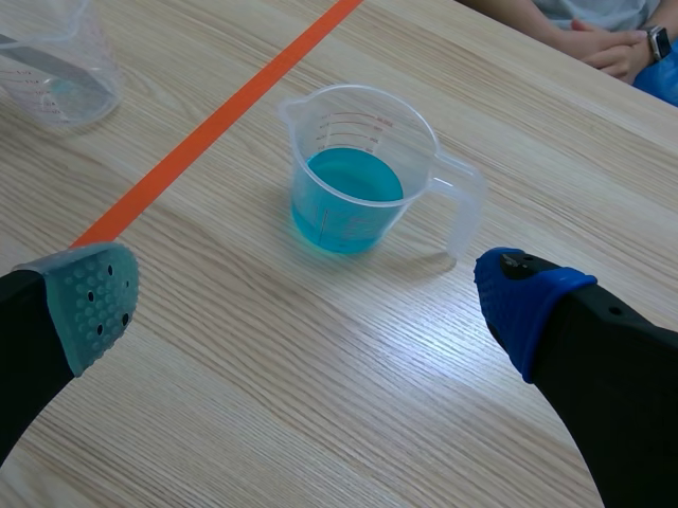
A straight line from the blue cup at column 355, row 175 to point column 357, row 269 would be 7.1 cm long.
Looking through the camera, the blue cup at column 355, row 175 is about 31.4 cm away.
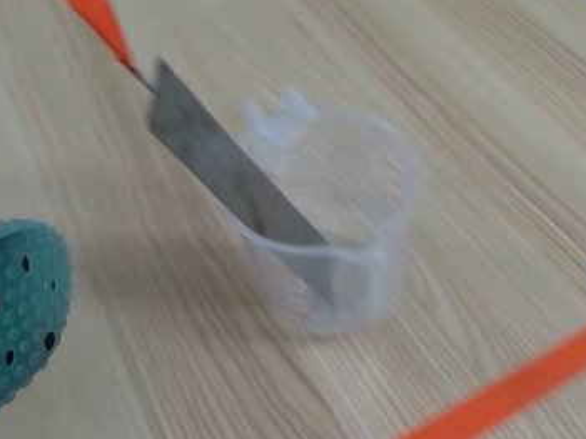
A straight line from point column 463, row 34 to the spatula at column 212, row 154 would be 31.3 cm long.
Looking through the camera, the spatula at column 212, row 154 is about 29.3 cm away.
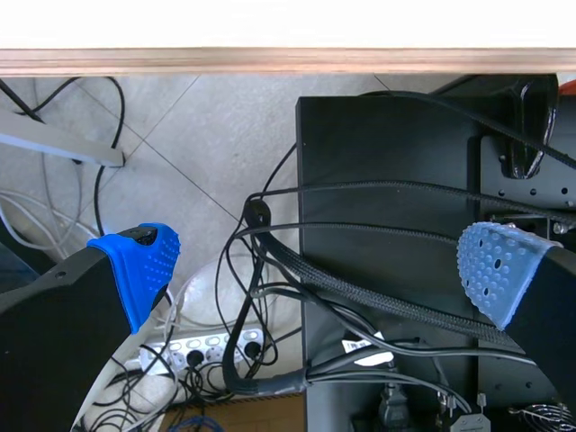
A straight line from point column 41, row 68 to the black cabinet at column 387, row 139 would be 26.8 cm long.
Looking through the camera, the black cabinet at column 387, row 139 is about 30.6 cm away.
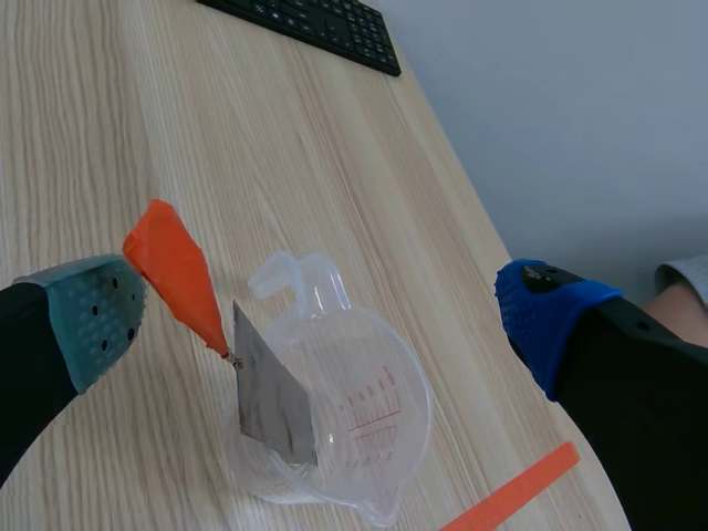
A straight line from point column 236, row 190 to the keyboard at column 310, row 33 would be 25.9 cm long.
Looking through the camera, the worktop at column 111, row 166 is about 27.8 cm away.
